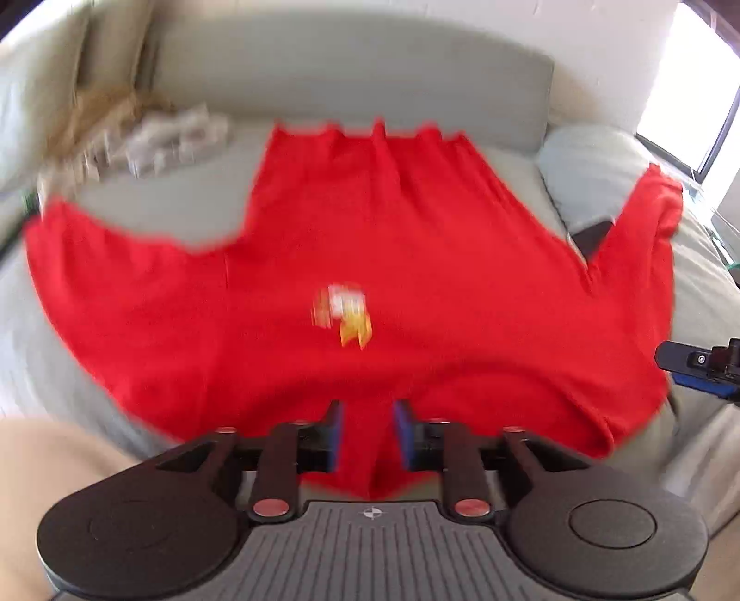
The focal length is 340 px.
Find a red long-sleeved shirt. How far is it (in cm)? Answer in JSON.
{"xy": [370, 241], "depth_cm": 32.6}
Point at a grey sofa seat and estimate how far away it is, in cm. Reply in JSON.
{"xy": [153, 208], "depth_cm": 33.4}
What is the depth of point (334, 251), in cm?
30.6
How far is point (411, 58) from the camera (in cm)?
50.8
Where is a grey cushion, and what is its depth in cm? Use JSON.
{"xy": [596, 162], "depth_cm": 47.6}
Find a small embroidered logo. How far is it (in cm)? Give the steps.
Pixel: (345, 319)
Opposite edges: (313, 311), (370, 319)
Span in pixels = √((370 - 313)² + (319 - 311)²) = 58 px
True span ≈ 4.2 cm
Depth = focal length · true span / span in pixels = 340 · 4.2 / 58 = 24.6 cm
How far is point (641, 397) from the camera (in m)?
0.227
